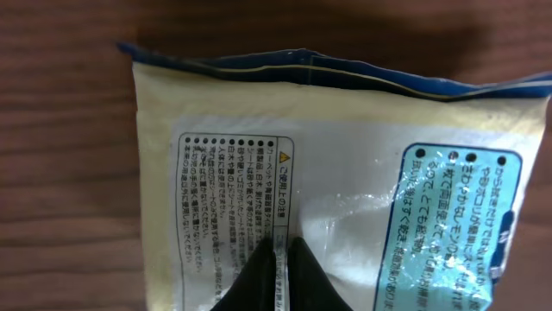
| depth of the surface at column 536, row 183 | 125 millimetres |
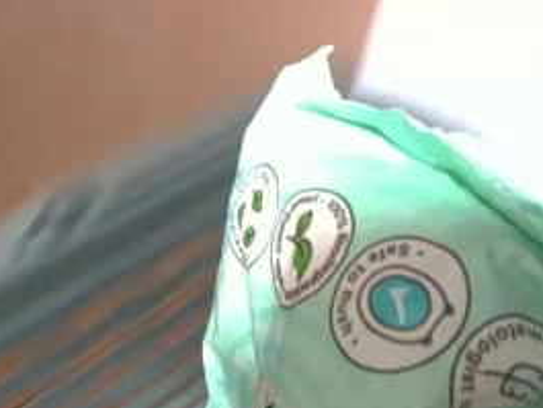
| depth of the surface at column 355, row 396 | 74 millimetres |
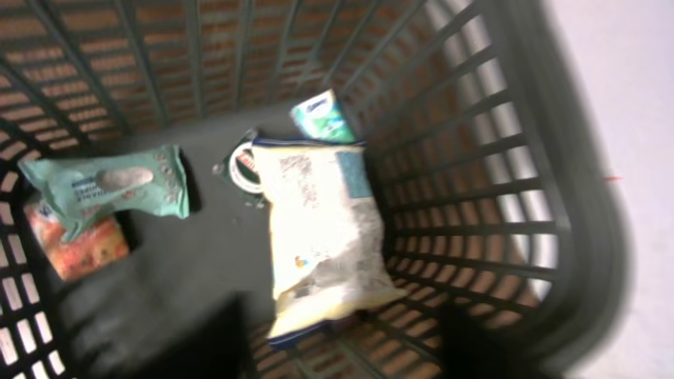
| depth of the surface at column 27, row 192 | 308 millimetres |
